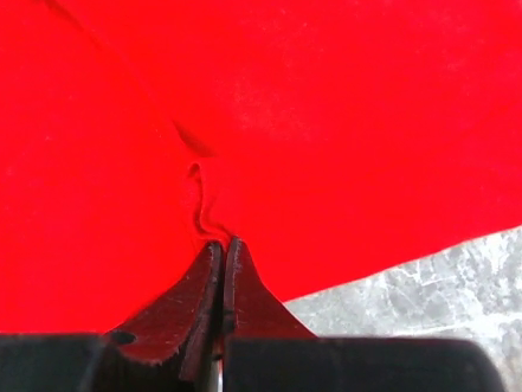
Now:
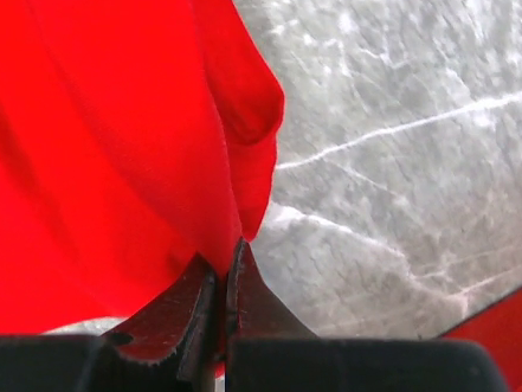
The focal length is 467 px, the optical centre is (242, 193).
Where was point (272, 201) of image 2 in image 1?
hidden
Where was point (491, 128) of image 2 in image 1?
[498, 338]
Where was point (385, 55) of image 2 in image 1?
[417, 274]
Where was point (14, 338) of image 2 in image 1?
on the gripper
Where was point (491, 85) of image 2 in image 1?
[501, 305]
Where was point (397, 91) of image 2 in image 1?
[423, 303]
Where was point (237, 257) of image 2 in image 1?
on the gripper
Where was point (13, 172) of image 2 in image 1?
hidden
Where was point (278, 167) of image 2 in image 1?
hidden
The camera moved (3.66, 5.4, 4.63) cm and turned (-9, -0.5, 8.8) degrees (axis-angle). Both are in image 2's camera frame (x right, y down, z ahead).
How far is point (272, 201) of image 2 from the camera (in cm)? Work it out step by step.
In image 1: hidden, so can't triangulate
Estimated depth ≈ 23.4 cm
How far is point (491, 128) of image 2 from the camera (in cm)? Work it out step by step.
In image 1: (498, 338)
Lens distortion: small
Corrected for the turn = (498, 338) rotated by (9, 0.5, -8.8) degrees = (509, 222)
Shift in y = 222 − 128 = 94 px
Pixels from centre = 222 − 193 = 29 px
Depth = (focal length × move down − pixels from centre × move ahead) ÷ shift = (467 × 5.4 − 29 × 4.63) ÷ 94 = (2521.8 − 134.27) ÷ 94 = 2387.53 ÷ 94 = 25.4 cm
